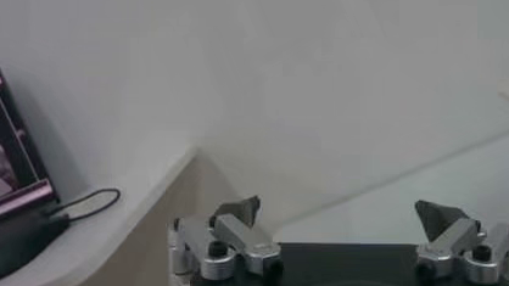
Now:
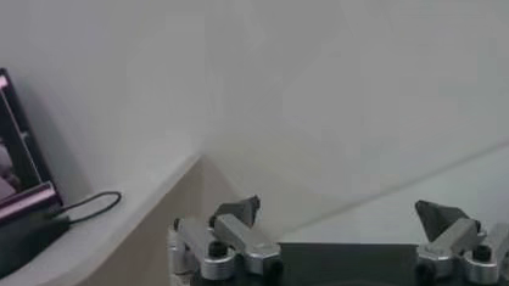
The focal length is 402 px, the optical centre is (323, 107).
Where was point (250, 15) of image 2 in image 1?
[244, 13]
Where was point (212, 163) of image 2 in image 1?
[209, 159]
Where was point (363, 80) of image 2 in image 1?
[356, 78]
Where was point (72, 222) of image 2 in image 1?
[71, 219]
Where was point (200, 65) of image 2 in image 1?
[195, 63]
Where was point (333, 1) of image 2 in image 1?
[326, 0]
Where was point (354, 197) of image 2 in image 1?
[348, 191]
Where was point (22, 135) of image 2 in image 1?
[17, 133]
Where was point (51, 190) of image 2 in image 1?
[48, 187]
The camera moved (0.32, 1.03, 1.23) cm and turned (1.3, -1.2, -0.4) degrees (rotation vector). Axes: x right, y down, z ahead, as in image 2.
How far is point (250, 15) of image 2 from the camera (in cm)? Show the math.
Match in image 1: (244, 13)
Lens distortion: small
Without the rotation = (244, 13) rotated by (-1.3, 1.2, 0.4) degrees = (254, 22)
Shift in y = 22 - 15 = 7 px, too small to triangulate
Depth ≈ 62.9 cm
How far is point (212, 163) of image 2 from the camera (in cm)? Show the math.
Match in image 1: (209, 159)
Lens distortion: small
Without the rotation = (209, 159) rotated by (-1.3, 1.2, 0.4) degrees = (217, 167)
Shift in x = 217 - 212 = 5 px, too small to triangulate
Depth ≈ 68.9 cm
